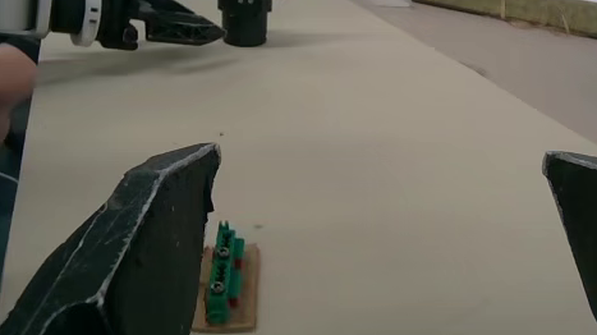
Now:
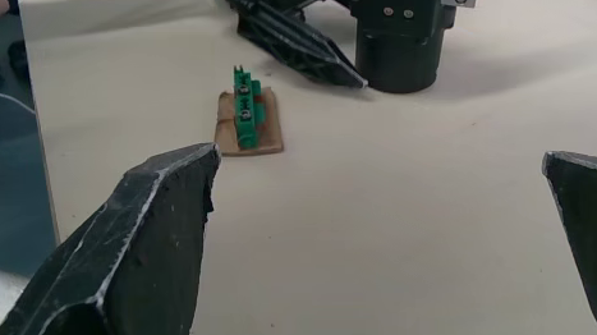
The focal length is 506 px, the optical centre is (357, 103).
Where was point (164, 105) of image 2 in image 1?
hidden
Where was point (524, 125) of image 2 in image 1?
[527, 322]
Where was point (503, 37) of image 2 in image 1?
[512, 201]
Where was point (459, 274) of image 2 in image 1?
out of view
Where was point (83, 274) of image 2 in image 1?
on the gripper
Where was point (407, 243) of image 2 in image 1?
out of view
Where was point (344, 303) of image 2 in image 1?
out of view
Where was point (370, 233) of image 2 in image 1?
out of view
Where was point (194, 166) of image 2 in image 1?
on the gripper
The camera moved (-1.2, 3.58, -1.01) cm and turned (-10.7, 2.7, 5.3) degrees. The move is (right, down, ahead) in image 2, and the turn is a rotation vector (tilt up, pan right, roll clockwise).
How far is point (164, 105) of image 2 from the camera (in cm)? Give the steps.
In image 1: hidden, so can't triangulate
Depth ≈ 25.2 cm
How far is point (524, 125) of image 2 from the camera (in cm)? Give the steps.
In image 1: (527, 322)
Lens distortion: small
Corrected for the turn = (527, 322) rotated by (10.7, -2.7, -5.3) degrees = (506, 201)
Disparity in y = 201 - 125 = 76 px
Pixels from centre = 201 - 103 = 98 px
Depth = (focal length · move down - pixels from centre · move ahead) / disparity = (506 · 3.58 - 98 · (-1.01)) / 76 = (1811.48 - (-98.98)) / 76 = 1910.46 / 76 = 25.1 cm
